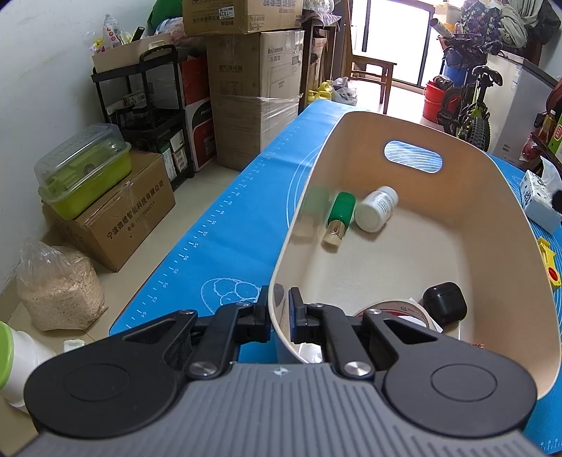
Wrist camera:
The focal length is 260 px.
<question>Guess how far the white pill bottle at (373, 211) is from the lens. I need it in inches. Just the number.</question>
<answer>11.1</answer>
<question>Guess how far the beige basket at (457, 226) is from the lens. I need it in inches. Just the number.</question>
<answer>11.6</answer>
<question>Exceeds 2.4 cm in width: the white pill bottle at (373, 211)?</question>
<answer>Yes</answer>
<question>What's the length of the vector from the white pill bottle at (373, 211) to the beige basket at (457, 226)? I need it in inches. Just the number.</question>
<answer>5.2</answer>
